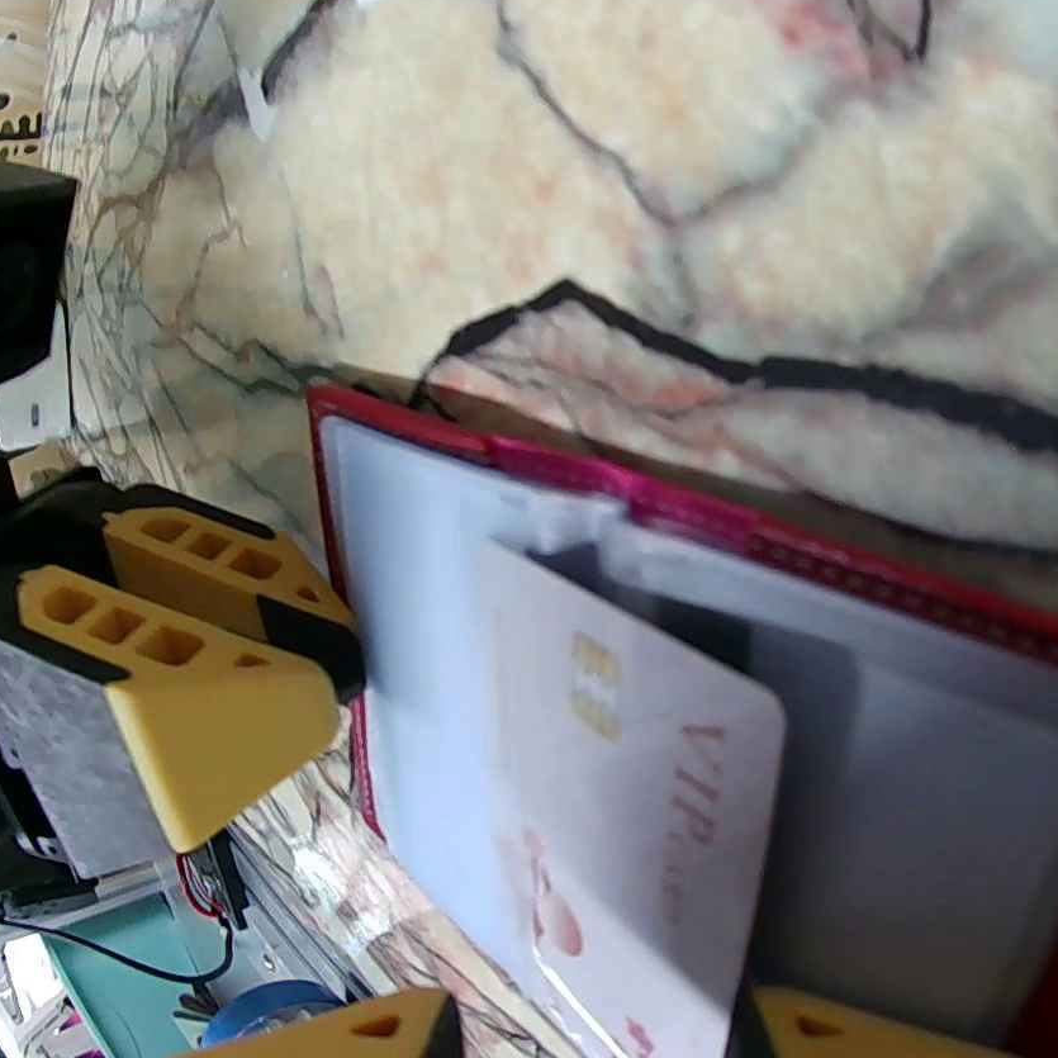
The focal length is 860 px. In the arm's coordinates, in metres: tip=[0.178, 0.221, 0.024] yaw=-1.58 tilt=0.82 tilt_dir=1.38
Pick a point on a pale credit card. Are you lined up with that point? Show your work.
Pale credit card: at (632, 795)
Spot straight below the gripper: (689, 912)
Error right in the picture ≈ -0.011 m
Error up in the picture ≈ 0.013 m
Picture right, in the arm's axes = (cos(yaw), sin(yaw)) = (cos(-1.58), sin(-1.58)) = (-0.009, -1.000)
Picture up, in the arm's axes = (-sin(yaw), cos(yaw)) = (1.000, -0.009)
Move = error right × picture right + error up × picture up = -0.011 × (-0.009, -1.000) + 0.013 × (1.000, -0.009) = (0.013, 0.011) m
Target = tip + move = (0.178, 0.221) + (0.013, 0.011) = (0.191, 0.232) m
Length of the move = √(0.013² + 0.011²) = 0.017 m
Lined up (within 0.02 m)? 0.017 < 0.02, so yes
